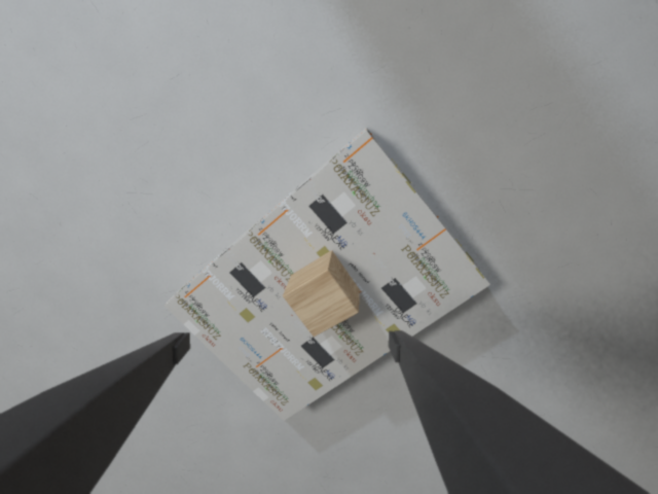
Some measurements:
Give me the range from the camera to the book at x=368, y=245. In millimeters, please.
Roughly 316 millimeters.
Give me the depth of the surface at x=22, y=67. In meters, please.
Roughly 0.328 meters.
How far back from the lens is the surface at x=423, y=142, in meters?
Roughly 0.321 meters.
